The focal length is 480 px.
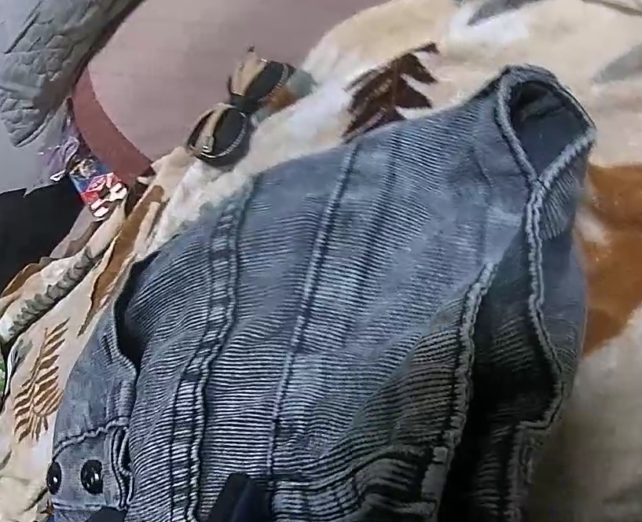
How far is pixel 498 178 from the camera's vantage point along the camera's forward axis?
140mm

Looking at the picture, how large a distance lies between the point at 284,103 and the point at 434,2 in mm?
142

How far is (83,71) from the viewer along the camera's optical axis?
550mm

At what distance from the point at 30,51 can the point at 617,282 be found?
656 millimetres

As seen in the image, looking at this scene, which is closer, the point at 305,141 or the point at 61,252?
the point at 305,141

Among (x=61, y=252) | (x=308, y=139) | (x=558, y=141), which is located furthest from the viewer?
(x=61, y=252)

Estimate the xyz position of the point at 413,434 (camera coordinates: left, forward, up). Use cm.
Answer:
(-2.0, 9.6, -3.7)

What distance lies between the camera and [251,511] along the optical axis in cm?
9.8

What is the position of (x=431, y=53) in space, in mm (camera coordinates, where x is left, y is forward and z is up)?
(-62, 264, 126)

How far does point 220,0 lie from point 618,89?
40.3cm

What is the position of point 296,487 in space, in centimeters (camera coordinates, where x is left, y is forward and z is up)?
(0.6, 10.4, -5.3)

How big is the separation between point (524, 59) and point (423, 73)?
6.1 centimetres

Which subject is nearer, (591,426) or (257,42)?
(591,426)

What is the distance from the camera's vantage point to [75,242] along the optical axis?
23.57 inches

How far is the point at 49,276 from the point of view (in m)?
0.566

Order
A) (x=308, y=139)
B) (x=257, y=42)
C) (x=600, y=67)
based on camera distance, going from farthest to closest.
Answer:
(x=257, y=42)
(x=308, y=139)
(x=600, y=67)

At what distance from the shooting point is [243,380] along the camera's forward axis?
0.450ft

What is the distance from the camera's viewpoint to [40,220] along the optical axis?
2.091ft

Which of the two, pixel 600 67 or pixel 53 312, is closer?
pixel 600 67

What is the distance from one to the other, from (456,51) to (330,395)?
0.225 m

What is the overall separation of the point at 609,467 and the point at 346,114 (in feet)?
0.829

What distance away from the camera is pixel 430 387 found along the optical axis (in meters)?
0.102

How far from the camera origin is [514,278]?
112 millimetres
